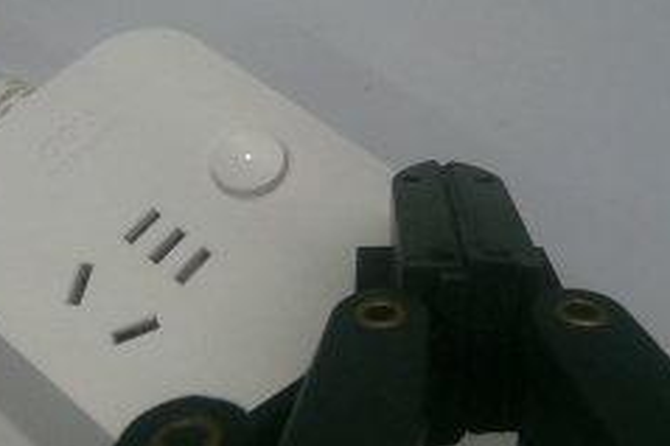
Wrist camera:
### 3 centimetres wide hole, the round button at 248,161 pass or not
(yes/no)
Yes.

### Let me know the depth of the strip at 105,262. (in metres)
~0.108 metres.

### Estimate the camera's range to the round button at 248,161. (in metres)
~0.118 metres.

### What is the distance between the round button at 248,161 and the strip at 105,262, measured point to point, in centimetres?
~3.1 centimetres.

